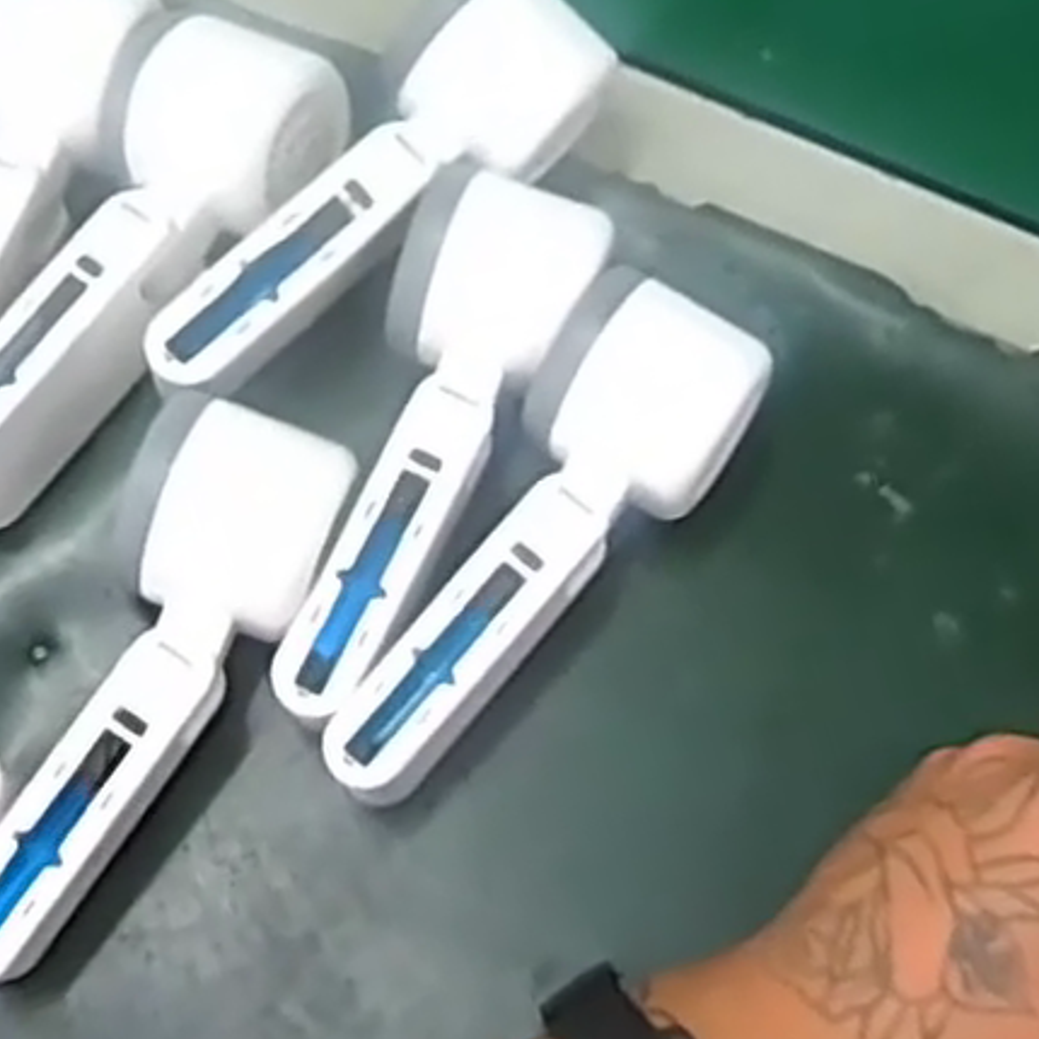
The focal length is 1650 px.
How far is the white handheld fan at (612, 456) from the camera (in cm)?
45.9
